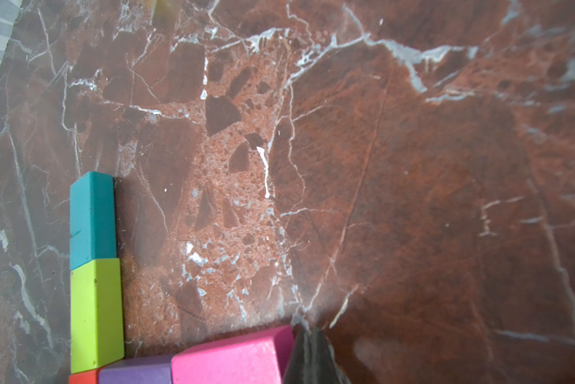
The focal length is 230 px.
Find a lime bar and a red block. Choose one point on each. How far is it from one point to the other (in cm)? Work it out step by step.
Lime bar: at (97, 321), depth ≈ 14.0 cm
Red block: at (83, 382), depth ≈ 13.6 cm
Offset in the image plane ≈ 3.2 cm
Depth offset = 14.0 − 13.6 = 0.4 cm
Total distance = √(offset in the image plane² + depth offset²) = √(3.2² + 0.4²) = 3.2 cm
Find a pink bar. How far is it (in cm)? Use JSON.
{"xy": [228, 373], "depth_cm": 9.8}
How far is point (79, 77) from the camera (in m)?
0.22
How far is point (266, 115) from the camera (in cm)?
12.4
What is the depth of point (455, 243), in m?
0.08
